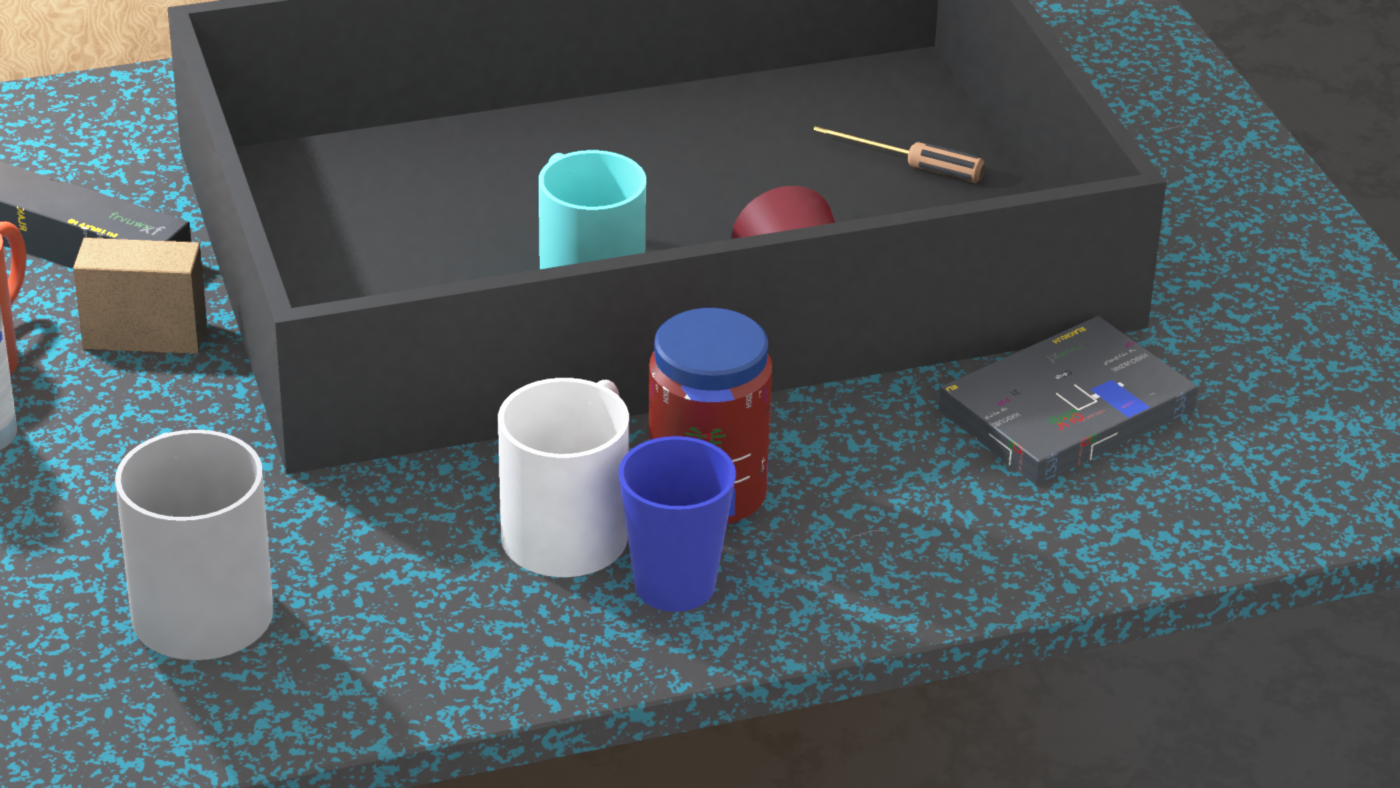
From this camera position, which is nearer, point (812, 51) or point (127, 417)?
point (127, 417)

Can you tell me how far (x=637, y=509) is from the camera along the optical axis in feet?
6.308

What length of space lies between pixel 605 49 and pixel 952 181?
0.927 ft

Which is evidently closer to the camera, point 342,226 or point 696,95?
point 342,226

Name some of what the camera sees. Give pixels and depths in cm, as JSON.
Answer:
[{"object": "screwdriver", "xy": [932, 159], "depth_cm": 235.0}, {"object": "box", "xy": [1067, 399], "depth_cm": 211.6}]

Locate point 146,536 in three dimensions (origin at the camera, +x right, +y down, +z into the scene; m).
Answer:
(-0.322, 0.083, 1.877)

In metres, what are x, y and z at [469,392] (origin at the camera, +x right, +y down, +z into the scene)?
(-0.148, -0.001, 2.076)

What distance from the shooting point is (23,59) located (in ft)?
8.546

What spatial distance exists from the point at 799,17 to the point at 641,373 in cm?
45.4

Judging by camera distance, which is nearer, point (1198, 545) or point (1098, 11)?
point (1198, 545)

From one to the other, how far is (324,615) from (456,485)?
147mm

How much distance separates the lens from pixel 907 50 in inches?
98.49

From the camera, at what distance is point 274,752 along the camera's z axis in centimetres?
186.5

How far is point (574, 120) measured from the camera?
2.411 metres

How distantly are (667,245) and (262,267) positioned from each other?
1.140 feet

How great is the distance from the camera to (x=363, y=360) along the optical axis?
80.16 inches

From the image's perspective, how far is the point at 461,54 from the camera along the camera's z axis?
2384 mm

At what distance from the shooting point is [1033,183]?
7.707 feet
